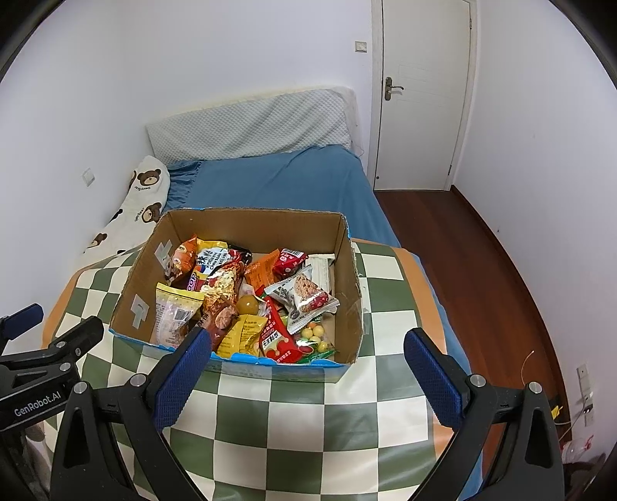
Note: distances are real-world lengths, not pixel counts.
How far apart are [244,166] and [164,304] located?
1354 millimetres

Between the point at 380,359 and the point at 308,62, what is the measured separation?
173.2 cm

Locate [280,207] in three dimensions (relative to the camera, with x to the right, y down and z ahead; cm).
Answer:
(-13.5, -26.8, 114.0)

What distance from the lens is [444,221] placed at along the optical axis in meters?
1.755

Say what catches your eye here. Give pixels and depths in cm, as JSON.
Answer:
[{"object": "red packet", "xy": [278, 341], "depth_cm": 32.7}, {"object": "blue bed", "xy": [285, 181], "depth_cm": 129.4}]

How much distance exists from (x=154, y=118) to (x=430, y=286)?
2038 millimetres

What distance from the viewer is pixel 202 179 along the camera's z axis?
1392 millimetres

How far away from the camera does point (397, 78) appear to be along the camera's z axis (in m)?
1.262

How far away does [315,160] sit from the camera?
143.5 centimetres

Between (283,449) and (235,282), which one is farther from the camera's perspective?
(235,282)

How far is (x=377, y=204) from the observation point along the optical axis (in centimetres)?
113.0

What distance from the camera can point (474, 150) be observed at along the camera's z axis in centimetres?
152.2

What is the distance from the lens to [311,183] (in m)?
1.260

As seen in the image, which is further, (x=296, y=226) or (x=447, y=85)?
(x=447, y=85)

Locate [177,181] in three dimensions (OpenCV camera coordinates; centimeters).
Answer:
(-90.2, -55.4, 140.1)

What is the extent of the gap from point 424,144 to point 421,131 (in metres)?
0.126

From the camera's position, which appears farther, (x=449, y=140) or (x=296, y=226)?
(x=449, y=140)

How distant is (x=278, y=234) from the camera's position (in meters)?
0.428
